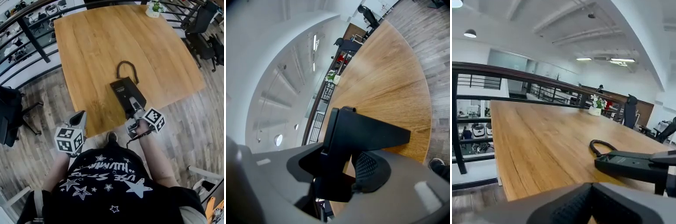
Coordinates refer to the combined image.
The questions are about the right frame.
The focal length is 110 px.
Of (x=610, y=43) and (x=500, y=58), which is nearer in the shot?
(x=610, y=43)

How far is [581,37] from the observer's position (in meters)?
4.700

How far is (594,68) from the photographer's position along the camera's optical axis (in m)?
6.269

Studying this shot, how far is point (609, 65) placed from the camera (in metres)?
5.673

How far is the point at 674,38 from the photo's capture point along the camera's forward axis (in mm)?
2093

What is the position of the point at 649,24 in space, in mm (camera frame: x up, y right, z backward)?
(1800, 1556, -1576)

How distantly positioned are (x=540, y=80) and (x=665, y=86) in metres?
4.773

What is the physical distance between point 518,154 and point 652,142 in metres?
0.850

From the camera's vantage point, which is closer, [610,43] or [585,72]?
[610,43]

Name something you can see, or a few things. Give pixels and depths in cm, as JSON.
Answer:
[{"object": "phone", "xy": [634, 164], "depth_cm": 22.5}]

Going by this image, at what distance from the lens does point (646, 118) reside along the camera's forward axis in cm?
435.5

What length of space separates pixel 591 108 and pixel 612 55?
5.224 m

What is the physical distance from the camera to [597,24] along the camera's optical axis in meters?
3.573

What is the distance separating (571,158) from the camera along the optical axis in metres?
0.324

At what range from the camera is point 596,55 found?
18.228 ft

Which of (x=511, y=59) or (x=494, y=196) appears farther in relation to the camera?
(x=511, y=59)

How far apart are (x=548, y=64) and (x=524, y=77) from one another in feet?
19.470

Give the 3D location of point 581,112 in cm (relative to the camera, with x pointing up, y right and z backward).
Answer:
(0.1, 16.1, -106.0)
